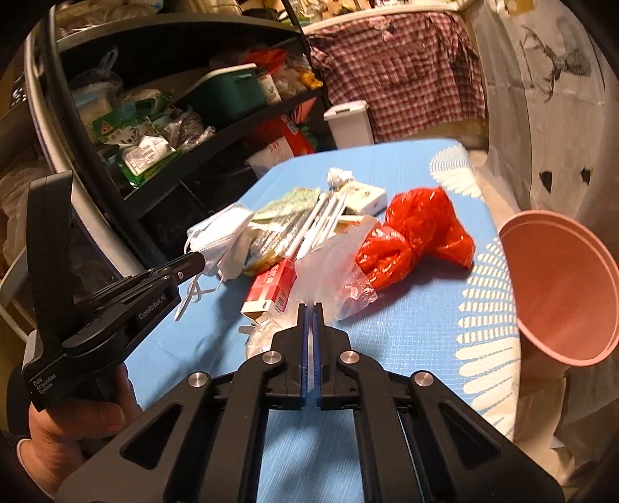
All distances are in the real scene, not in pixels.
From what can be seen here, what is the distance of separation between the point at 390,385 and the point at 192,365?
0.714 feet

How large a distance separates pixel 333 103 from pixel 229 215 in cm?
111.6

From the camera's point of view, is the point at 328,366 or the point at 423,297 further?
the point at 423,297

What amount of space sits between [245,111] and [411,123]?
2.735ft

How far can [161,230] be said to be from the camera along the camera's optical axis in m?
0.517

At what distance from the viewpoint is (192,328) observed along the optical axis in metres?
0.249

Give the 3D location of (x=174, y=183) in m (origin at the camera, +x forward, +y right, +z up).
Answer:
(0.375, -0.249, 0.130)

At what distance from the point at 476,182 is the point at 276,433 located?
384 millimetres

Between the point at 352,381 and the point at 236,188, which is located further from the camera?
the point at 236,188

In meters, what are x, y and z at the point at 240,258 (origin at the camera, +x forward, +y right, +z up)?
(0.254, -0.076, -0.005)

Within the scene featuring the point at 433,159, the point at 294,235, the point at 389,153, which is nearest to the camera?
the point at 294,235

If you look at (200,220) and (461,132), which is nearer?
(200,220)

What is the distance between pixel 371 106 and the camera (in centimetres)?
99.4

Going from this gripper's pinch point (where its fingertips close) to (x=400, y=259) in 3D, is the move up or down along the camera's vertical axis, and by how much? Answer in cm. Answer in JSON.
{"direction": "up", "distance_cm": 3.2}

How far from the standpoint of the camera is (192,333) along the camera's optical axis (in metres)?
0.244

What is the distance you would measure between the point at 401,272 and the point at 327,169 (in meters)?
0.337

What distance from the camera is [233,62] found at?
630 mm

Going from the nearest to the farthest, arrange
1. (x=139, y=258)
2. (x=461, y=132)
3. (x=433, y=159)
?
1. (x=139, y=258)
2. (x=433, y=159)
3. (x=461, y=132)

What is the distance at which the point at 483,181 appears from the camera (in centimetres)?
75.9

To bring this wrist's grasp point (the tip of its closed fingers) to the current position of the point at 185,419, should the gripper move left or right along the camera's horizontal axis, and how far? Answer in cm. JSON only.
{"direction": "left", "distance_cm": 3.5}

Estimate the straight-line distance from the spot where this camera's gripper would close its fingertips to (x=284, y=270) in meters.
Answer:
0.113

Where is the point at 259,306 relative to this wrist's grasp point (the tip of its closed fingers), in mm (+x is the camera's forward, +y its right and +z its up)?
(78, -46, -11)

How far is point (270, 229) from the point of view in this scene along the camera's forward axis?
268 mm

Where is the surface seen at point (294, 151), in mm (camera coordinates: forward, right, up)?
(869, -56, 401)

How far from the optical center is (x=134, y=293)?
104 millimetres

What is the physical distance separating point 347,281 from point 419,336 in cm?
9.6

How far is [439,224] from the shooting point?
177 millimetres
